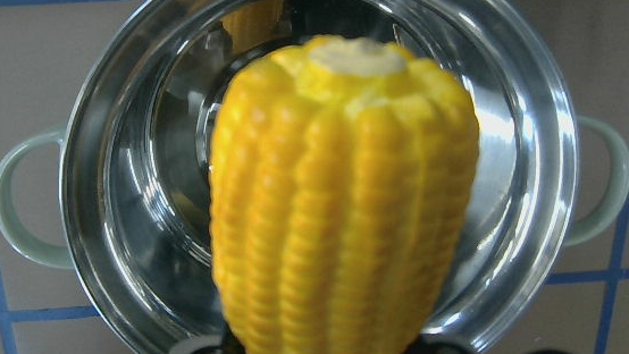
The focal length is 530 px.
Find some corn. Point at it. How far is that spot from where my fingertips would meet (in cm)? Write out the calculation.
Where the fingertips would meet: at (309, 311), depth ≈ 16.0 cm
Corn: at (345, 149), depth ≈ 8.5 cm
Ahead = object depth − fingertip depth = 8.5 − 16.0 = -7.5 cm
Right of the fingertips ≈ 0.0 cm
Down from the fingertips ≈ -5.4 cm
Distance = √(ahead² + right² + down²) = √((-7.5)² + 0.0² + (-5.4)²) = 9.2 cm
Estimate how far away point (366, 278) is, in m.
0.09
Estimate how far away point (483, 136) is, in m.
0.28
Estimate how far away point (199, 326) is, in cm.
28.4
